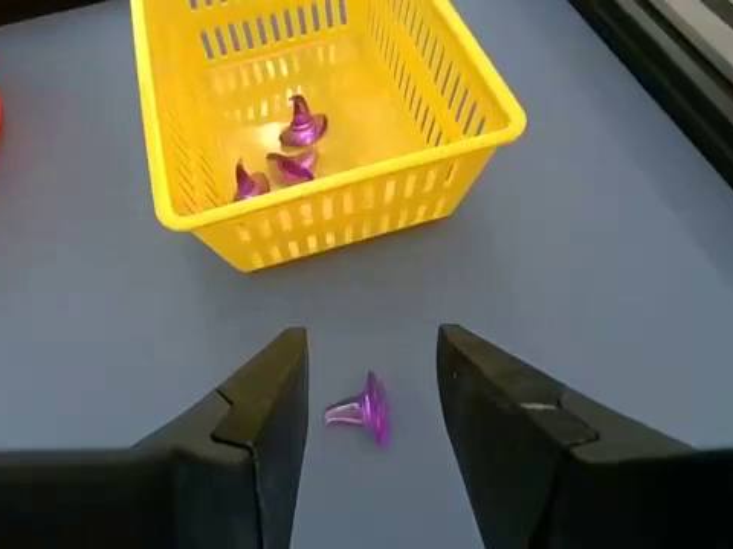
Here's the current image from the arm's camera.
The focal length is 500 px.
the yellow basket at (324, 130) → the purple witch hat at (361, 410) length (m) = 0.13
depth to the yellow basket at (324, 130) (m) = 0.23
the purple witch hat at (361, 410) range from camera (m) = 0.17
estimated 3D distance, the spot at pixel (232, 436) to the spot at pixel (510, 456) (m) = 0.04
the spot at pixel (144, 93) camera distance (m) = 0.15
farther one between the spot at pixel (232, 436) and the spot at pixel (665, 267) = spot at pixel (665, 267)
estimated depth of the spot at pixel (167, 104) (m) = 0.17
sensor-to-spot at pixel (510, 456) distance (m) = 0.07
